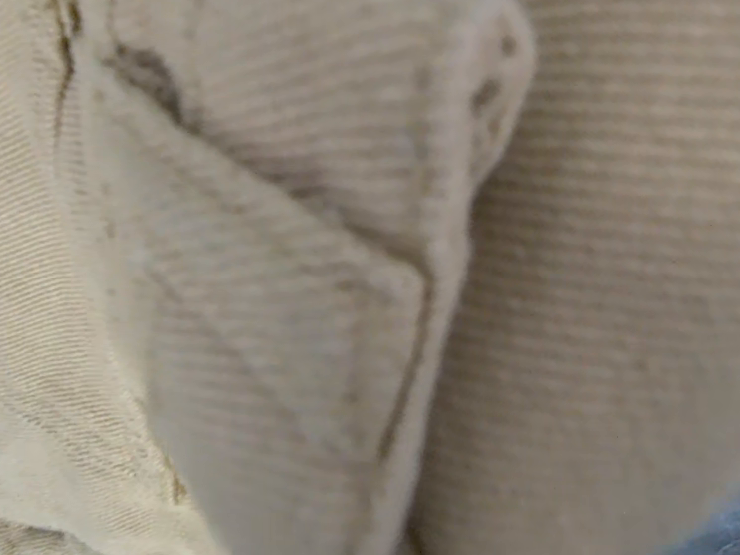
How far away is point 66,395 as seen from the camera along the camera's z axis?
0.463ft

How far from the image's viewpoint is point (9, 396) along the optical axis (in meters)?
0.15

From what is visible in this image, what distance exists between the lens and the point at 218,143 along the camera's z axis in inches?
2.59

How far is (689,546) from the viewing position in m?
0.25

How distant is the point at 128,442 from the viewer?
0.466 feet

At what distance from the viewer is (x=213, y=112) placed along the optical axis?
65mm

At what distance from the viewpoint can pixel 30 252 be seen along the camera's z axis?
0.12 meters

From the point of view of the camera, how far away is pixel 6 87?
0.10 meters

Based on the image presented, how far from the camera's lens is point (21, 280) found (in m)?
0.12
